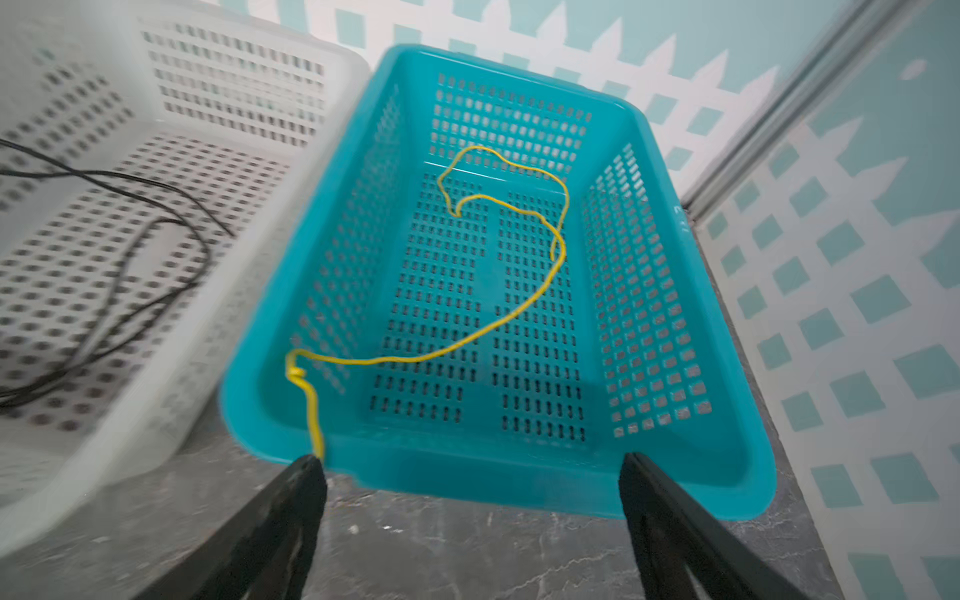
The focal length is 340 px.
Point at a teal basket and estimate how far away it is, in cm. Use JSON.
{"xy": [518, 484], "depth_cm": 14.3}
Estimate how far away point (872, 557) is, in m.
0.27
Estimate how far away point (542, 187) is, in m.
0.41
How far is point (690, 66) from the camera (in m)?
0.38
